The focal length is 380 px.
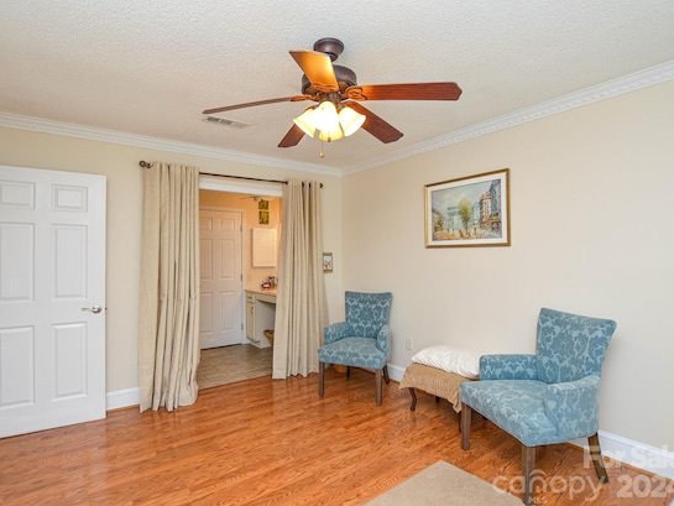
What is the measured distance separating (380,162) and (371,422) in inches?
108

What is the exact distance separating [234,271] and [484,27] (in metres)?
4.77

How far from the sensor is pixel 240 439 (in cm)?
280

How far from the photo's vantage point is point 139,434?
286cm

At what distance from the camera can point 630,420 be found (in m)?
2.57

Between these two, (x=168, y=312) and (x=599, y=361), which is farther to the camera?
(x=168, y=312)

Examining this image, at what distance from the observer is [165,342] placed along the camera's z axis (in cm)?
342

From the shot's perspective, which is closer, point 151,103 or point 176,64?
point 176,64

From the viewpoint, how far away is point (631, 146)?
2.56 m

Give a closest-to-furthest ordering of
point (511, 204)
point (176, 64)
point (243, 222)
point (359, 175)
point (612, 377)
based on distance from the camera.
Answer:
point (176, 64) < point (612, 377) < point (511, 204) < point (359, 175) < point (243, 222)

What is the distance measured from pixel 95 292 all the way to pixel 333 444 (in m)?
2.34

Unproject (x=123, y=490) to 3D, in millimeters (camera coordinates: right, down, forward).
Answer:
(-1275, 1411, 2155)

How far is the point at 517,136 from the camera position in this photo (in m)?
3.13

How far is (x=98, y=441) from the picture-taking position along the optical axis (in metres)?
2.74

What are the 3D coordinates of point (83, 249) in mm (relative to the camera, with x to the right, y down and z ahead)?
(-2157, -32, 3070)

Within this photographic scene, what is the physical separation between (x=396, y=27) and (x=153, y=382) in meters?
3.40

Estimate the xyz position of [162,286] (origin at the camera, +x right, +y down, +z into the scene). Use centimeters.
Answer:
(-164, 31, 342)

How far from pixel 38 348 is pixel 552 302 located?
402 centimetres

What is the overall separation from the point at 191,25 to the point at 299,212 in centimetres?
265

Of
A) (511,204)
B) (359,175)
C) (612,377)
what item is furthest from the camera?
(359,175)

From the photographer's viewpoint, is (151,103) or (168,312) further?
(168,312)

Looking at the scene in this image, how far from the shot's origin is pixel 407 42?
204 centimetres

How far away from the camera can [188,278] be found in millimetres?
3559
